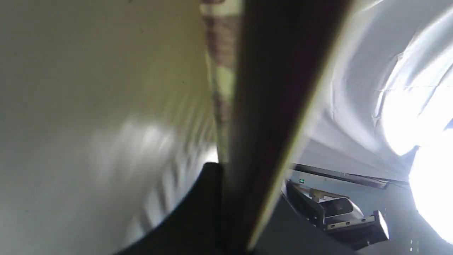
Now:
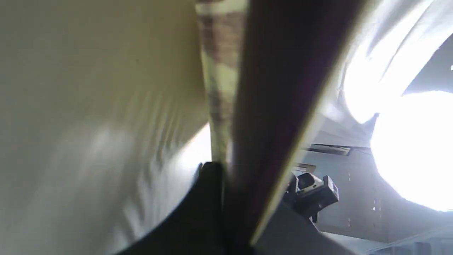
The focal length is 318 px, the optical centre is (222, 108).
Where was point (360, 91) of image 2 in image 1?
[399, 121]
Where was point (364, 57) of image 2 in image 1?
[404, 86]
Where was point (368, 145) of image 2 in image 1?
[406, 179]
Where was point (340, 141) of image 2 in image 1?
[376, 173]
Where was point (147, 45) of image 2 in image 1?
[192, 70]
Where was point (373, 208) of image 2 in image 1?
[410, 249]
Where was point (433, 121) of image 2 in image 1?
out of view
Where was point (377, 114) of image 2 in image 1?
[417, 146]
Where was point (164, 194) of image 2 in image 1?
hidden
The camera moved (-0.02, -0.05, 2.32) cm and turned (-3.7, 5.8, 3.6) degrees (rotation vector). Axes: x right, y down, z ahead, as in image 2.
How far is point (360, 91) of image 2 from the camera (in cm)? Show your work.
Same point in image 1: (399, 121)
Lens distortion: small
With the camera's turn undone = (399, 121) rotated by (3.7, -5.8, -3.6) degrees = (359, 91)
Parallax in x = 359 − 360 = -1 px, too small to triangulate
Depth ≈ 226.3 cm
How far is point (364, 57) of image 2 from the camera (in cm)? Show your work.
Same point in image 1: (404, 86)
Lens distortion: small
With the camera's turn undone = (404, 86) rotated by (3.7, -5.8, -3.6) degrees = (362, 57)
Parallax in x = 362 − 364 = -2 px, too small to triangulate
Depth ≈ 189.4 cm
